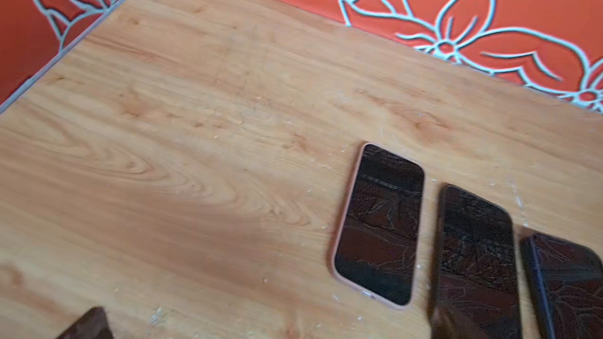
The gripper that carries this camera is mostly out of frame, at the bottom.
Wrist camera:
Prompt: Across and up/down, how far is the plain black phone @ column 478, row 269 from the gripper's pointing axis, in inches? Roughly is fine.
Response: right by 8, then down by 6

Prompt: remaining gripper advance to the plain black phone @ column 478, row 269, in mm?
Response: 150

